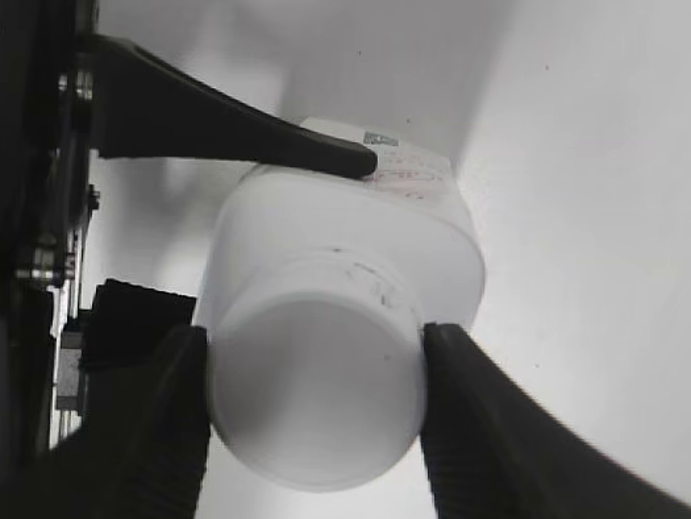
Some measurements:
Q: distance between the cap at [315, 389] and the point at [490, 382], in centimeters? Just the number.
2.7
How far away does the cap at [315, 389] sit from the point where this was shot, in centimeters? Just the number.
10.4
camera to the point at [432, 245] distance pls
Answer in centimeters. Just the number.
12.4
How far is the point at [432, 245] away from the point at [363, 353], in centimeters? Just the number.
3.1
Which one is farther, camera-wise: the point at [686, 240] or the point at [323, 307]?
point at [686, 240]
Of the point at [636, 286] and the point at [363, 353], which is a longer way from the camera?
point at [636, 286]
